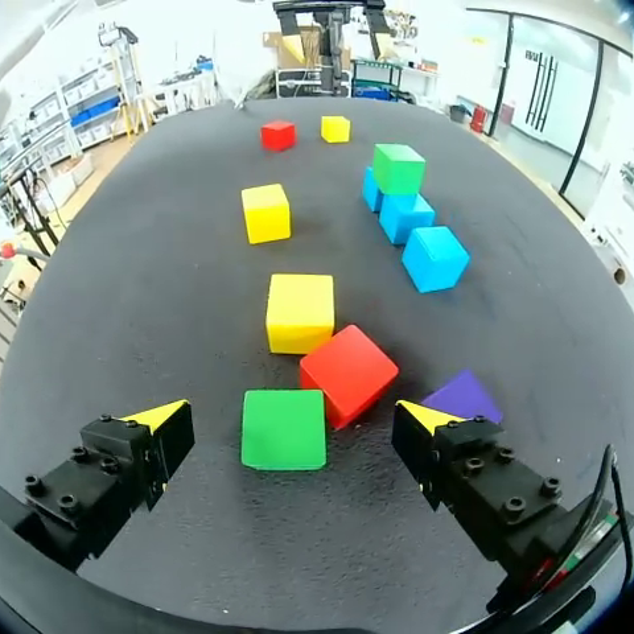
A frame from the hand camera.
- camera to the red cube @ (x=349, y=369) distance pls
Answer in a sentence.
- From where the picture was taken, the red cube @ (x=349, y=369) is about 0.107 m away.
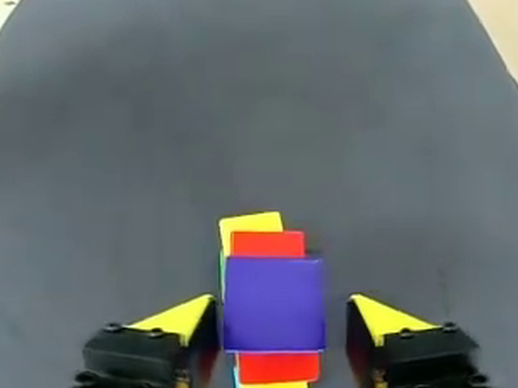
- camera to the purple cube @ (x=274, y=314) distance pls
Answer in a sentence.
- From where the picture was taken, the purple cube @ (x=274, y=314) is about 0.124 m away.
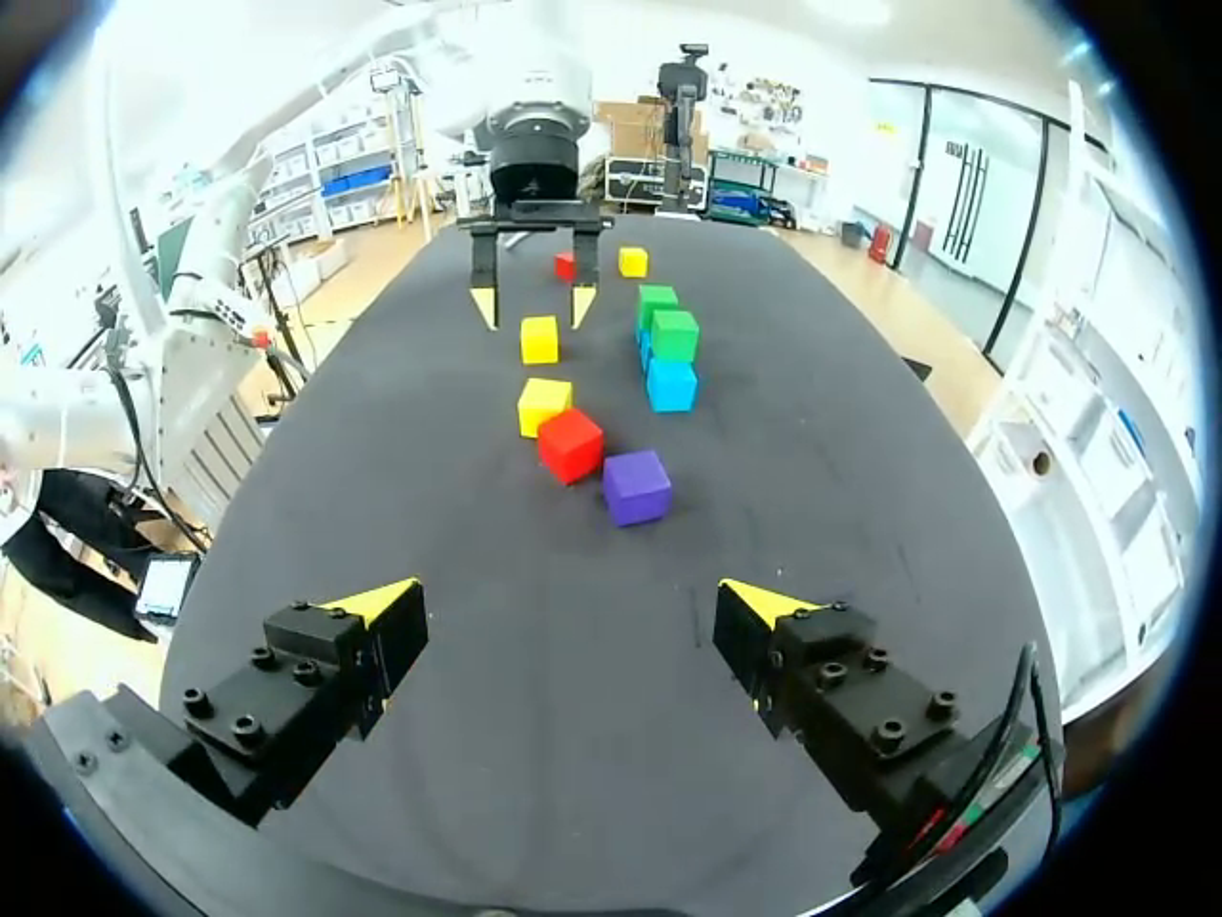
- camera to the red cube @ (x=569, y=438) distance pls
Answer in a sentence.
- From where the picture was taken, the red cube @ (x=569, y=438) is about 0.239 m away.
